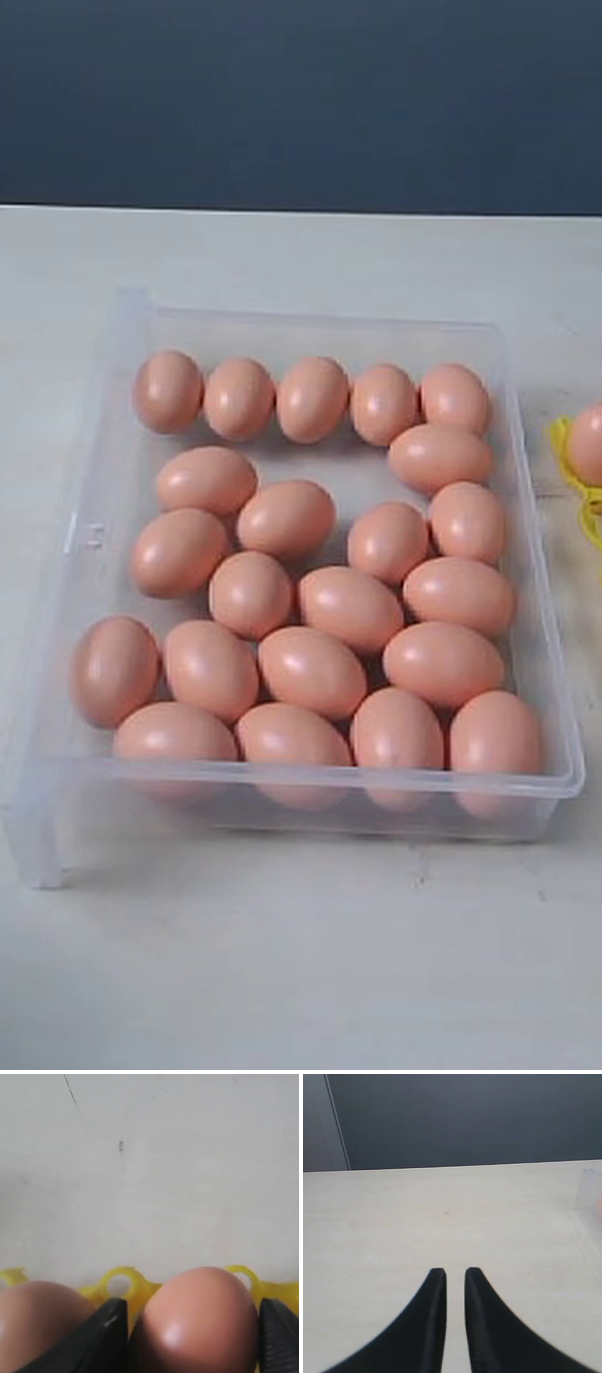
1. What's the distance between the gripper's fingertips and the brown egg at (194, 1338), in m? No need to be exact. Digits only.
0.02
